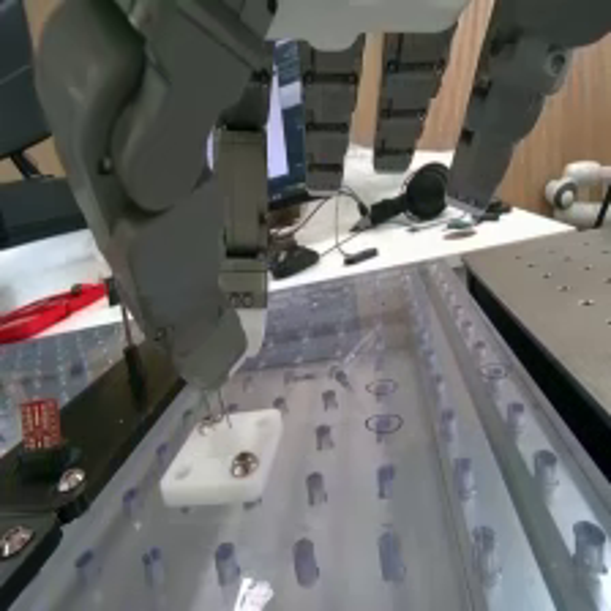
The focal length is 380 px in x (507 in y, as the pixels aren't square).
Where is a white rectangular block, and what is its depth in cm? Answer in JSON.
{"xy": [192, 478], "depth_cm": 13.9}
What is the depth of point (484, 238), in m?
0.65
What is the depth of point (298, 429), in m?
0.16
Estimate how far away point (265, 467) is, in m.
0.14
